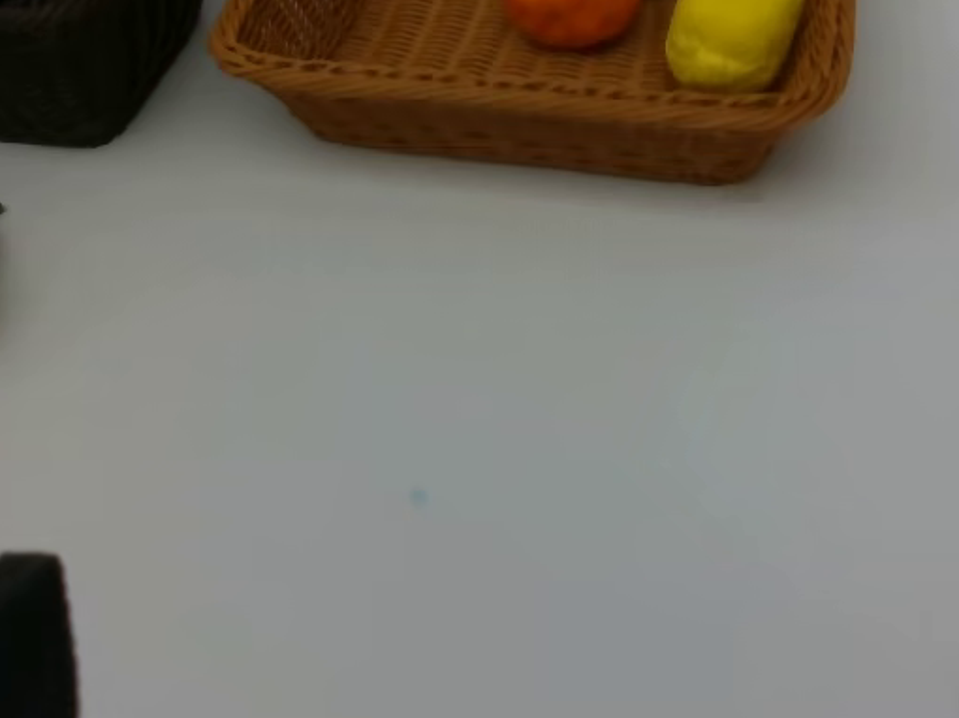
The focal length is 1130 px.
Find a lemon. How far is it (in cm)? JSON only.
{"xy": [738, 14], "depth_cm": 52.5}
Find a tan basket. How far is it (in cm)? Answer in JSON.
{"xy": [365, 17], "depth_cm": 64.7}
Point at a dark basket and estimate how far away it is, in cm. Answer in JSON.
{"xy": [55, 66], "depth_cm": 54.1}
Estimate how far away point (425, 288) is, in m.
0.519
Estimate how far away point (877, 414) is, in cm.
45.0
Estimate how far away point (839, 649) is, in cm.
38.7
